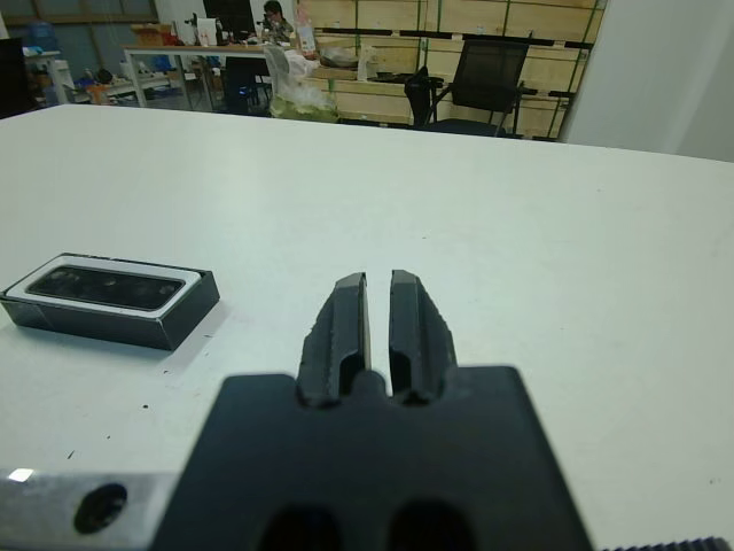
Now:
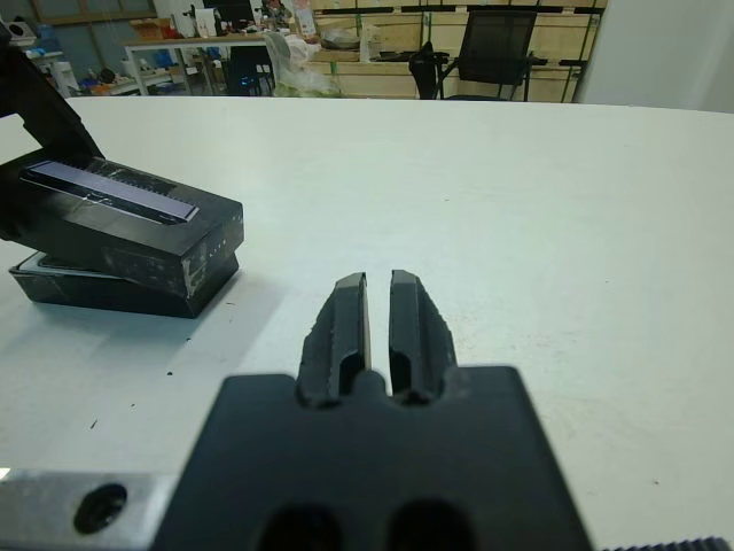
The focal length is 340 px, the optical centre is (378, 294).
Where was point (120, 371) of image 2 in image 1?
[99, 402]
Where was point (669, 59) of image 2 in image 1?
[653, 95]
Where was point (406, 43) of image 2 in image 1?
[403, 65]
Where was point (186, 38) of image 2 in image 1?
[186, 45]
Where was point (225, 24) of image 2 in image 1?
[226, 34]
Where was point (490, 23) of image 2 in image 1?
[484, 52]
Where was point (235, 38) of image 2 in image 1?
[235, 49]
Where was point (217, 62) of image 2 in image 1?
[216, 70]
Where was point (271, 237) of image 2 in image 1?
[256, 266]
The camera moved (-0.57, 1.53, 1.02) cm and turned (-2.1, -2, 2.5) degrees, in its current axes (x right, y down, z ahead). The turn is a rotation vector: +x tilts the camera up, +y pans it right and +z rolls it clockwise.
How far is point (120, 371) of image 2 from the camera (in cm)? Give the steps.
Match in image 1: (99, 402)
Lens distortion: small
Corrected for the turn = (99, 402) rotated by (2.1, 2, -2.5) degrees = (126, 397)
Shift in y = 397 − 371 = 26 px
Pixels from centre = 397 − 294 = 103 px
Depth = (focal length × move down − pixels from centre × move ahead) / shift = (340 × 1.53 − 103 × 1.02) / 26 = (520.2 − 105.06) / 26 = 415.14 / 26 = 16.0 cm
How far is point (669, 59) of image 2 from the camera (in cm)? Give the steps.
Match in image 1: (653, 95)
Lens distortion: too large to triangulate
Estimated depth ≈ 176.0 cm
